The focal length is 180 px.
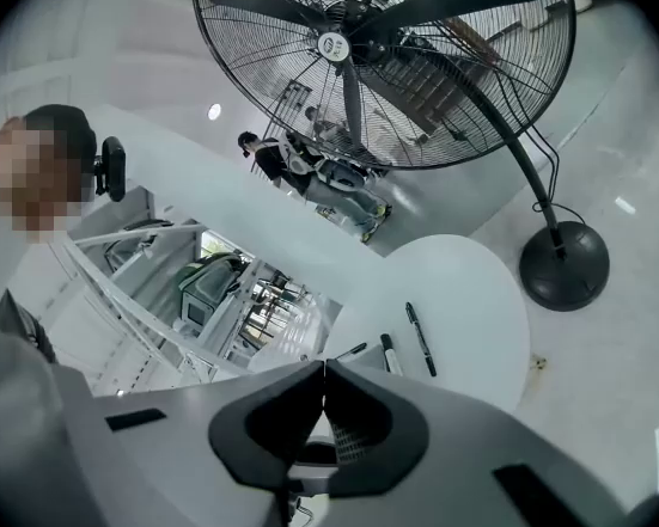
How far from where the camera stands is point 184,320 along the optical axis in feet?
2.25

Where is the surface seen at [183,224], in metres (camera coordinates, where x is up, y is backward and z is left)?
(0.198, -0.721, 0.699)

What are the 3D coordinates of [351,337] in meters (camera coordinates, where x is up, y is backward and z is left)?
(-0.187, -0.431, -0.055)

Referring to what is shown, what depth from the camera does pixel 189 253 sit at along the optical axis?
3.188 feet

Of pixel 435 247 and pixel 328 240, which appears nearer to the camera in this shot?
pixel 435 247

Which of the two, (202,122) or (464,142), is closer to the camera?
(464,142)

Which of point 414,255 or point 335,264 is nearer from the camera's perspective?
point 414,255

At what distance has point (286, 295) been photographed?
3.58m

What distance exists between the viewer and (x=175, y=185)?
1.989 feet

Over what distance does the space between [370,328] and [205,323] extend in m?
0.71

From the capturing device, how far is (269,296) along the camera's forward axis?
349.6 centimetres

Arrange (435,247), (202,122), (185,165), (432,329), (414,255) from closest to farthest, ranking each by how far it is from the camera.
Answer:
(432,329) → (435,247) → (414,255) → (185,165) → (202,122)

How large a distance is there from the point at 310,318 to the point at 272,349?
25.81 inches

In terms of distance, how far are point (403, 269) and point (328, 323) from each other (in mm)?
528

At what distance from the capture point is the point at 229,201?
62.7 cm

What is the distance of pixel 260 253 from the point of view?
75.5cm

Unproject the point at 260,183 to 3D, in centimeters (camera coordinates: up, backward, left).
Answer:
(35.5, -73.3, 30.3)

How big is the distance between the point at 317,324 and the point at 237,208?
630mm

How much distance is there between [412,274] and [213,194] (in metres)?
0.74

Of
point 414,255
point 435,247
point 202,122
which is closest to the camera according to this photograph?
point 435,247

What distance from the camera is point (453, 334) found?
0.682 ft

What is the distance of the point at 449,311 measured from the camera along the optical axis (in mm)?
235

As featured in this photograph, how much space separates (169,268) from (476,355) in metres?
1.26
